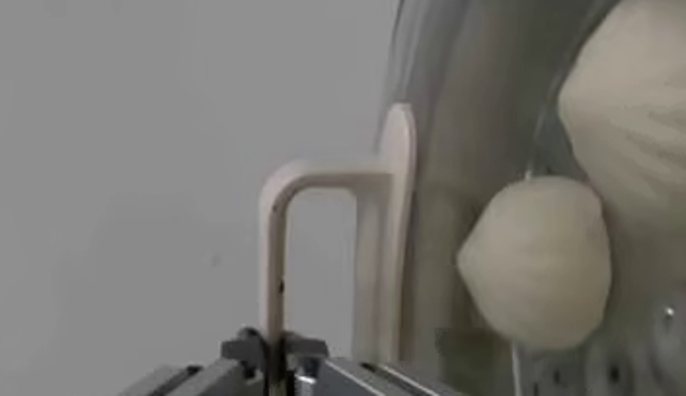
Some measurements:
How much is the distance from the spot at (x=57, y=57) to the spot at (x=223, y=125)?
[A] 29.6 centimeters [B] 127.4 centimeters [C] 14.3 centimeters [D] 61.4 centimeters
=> C
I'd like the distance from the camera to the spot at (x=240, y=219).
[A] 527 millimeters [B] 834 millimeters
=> A
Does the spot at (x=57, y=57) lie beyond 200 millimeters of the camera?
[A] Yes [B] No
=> A
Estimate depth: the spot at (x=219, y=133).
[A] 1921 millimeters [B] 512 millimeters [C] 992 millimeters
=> B
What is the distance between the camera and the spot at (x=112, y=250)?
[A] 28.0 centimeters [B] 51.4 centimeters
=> B
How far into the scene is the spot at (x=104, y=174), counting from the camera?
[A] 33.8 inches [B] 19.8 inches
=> B
